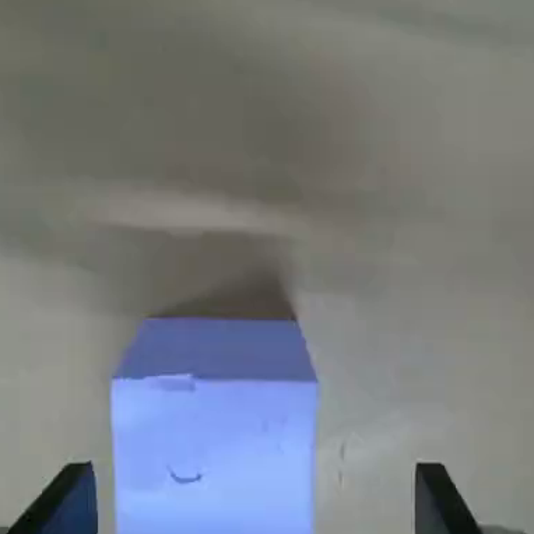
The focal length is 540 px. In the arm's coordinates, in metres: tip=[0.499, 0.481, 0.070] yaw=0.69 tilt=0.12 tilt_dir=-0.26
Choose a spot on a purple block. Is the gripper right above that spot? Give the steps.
Purple block: at (214, 397)
Spot straight below the gripper: (260, 467)
Gap right in the picture: about -0.012 m
Gap up in the picture: about 0.024 m
Picture right, in the arm's axes = (cos(yaw), sin(yaw)) = (cos(0.69), sin(0.69)) = (0.771, 0.637)
Picture up, in the arm's axes = (-sin(yaw), cos(yaw)) = (-0.637, 0.771)
Move = gap right * picture right + gap up * picture up = -0.012 * (0.771, 0.637) + 0.024 * (-0.637, 0.771) = (-0.025, 0.011) m
Target = tip + move = (0.499, 0.481) + (-0.025, 0.011) = (0.474, 0.492) m
Distance to move = sqrt((-0.025)^2 + 0.011^2) = 0.027 m
Lined up (within 0.02 m)? 0.027 >= 0.02, so no
